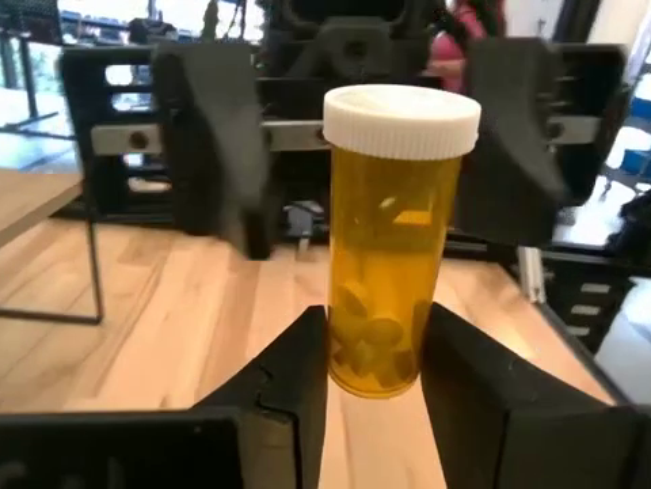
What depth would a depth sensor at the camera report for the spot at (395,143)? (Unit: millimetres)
about 65 millimeters

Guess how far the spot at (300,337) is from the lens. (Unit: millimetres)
about 85 millimeters

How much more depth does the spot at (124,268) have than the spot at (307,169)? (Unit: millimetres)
about 360 millimeters

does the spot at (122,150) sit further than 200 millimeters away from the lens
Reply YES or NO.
NO

